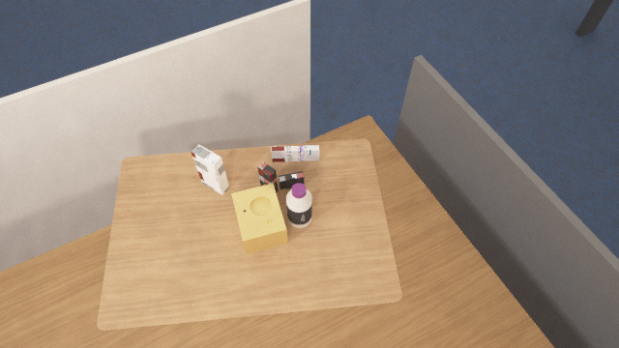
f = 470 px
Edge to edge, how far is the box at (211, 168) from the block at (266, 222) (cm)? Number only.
4.6
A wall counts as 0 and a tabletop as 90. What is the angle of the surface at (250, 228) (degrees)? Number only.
90
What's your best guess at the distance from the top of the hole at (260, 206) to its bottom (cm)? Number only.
0.9
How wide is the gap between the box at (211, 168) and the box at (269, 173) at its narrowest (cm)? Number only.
7.4
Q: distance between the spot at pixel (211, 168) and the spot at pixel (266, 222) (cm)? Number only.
16.9
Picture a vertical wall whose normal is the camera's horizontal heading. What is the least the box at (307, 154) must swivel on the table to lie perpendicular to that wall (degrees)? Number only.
88
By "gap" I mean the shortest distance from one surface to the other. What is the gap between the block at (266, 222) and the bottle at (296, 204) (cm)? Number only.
1.5
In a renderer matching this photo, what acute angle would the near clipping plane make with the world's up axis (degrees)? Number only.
57
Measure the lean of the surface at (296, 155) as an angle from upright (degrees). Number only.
2
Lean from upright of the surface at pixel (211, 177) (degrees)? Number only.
0
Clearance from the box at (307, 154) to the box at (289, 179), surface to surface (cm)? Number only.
5.5
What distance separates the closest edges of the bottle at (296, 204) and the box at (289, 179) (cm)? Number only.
5.1
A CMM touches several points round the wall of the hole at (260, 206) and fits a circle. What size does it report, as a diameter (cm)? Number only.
4.7
